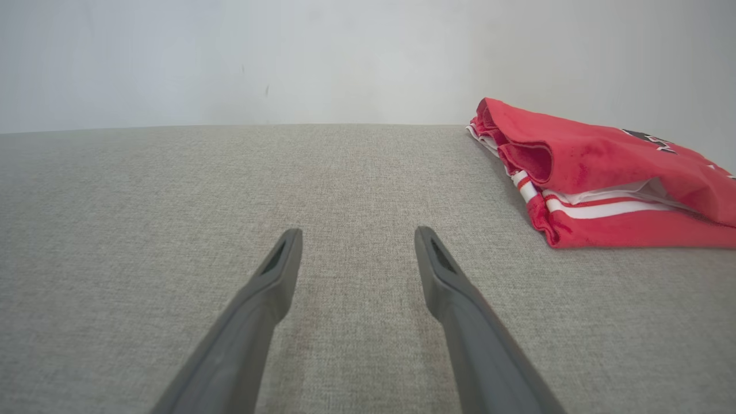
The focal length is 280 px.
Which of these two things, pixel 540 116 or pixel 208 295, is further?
pixel 540 116

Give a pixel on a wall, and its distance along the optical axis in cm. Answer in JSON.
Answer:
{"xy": [230, 57], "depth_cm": 45.2}

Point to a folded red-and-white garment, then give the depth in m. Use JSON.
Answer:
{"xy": [604, 167], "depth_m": 0.158}

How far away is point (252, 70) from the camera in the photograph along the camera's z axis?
1.518 ft

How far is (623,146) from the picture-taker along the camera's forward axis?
0.160 meters

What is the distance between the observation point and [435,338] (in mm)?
117

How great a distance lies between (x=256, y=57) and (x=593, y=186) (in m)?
0.483

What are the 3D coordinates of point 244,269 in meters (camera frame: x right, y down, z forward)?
(-0.061, 0.032, 0.142)

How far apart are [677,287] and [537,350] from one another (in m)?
0.098

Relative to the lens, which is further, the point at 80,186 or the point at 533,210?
the point at 80,186

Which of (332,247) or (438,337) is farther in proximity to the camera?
(332,247)

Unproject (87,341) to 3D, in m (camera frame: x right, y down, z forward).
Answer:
(-0.116, 0.057, 0.112)

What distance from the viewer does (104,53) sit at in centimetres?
44.7

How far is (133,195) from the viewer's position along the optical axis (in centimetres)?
19.2

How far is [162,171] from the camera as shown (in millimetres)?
220

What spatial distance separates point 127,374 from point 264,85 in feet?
1.536

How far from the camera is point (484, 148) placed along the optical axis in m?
0.267

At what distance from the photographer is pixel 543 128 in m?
0.222

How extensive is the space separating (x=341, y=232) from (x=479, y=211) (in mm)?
91
